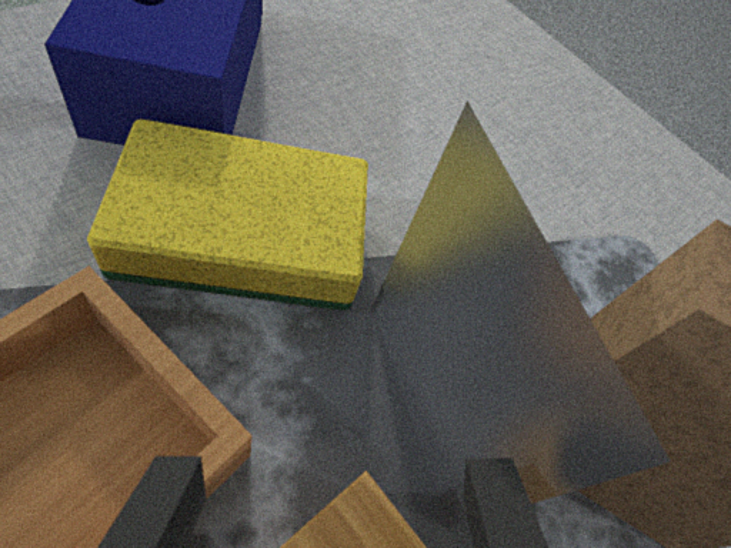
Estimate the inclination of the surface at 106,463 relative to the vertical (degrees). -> Approx. 90 deg
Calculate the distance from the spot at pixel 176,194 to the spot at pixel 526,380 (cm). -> Approx. 15.5 cm
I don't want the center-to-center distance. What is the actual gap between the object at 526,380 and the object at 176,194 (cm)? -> Approx. 1.0 cm
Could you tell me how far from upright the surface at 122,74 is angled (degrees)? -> Approx. 0 deg
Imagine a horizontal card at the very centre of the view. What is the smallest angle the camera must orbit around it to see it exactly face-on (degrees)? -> Approx. 34 deg
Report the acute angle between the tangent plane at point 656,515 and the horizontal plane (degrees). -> Approx. 90 deg
